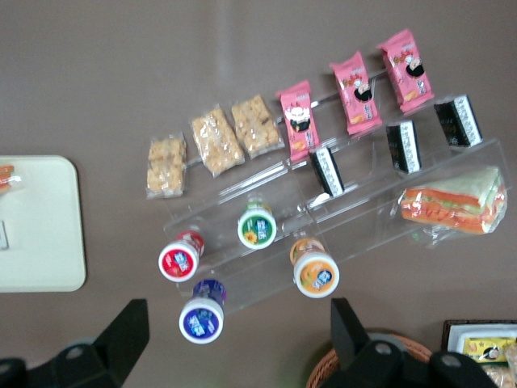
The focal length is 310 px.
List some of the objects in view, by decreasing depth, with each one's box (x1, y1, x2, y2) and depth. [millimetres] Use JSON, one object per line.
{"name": "yellow snack package", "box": [463, 337, 517, 363], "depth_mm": 646}
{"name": "white tray", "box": [448, 323, 517, 353], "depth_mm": 639}
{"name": "clear plastic display rack", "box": [164, 97, 510, 314], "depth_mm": 608}
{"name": "white tray", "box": [0, 156, 86, 293], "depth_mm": 600}
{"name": "pink snack package", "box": [276, 80, 321, 162], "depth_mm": 515}
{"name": "pink snack package", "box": [330, 51, 382, 134], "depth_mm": 509}
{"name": "pink snack package", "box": [377, 29, 434, 112], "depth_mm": 506}
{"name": "black and white package", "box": [310, 147, 344, 196], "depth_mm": 455}
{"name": "black and white package", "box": [386, 120, 422, 174], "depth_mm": 450}
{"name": "black and white package", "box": [434, 95, 483, 148], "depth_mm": 447}
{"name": "wrapped sandwich", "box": [401, 167, 506, 234], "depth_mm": 356}

